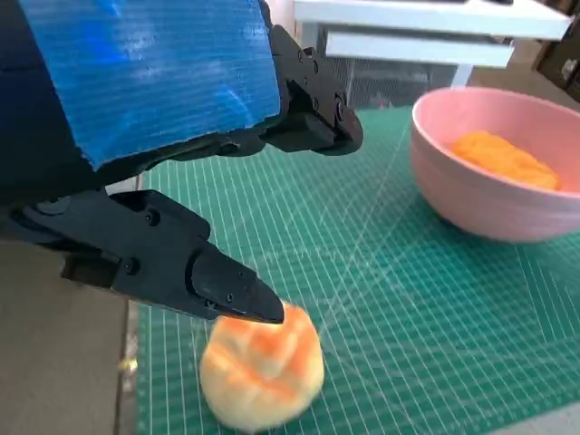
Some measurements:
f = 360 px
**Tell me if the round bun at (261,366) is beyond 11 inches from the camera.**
No.

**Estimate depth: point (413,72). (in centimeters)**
133.6

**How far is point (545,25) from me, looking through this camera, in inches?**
36.9

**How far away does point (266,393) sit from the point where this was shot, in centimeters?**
19.3

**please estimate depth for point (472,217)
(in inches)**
12.0

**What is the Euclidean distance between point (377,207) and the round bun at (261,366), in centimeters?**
23.4

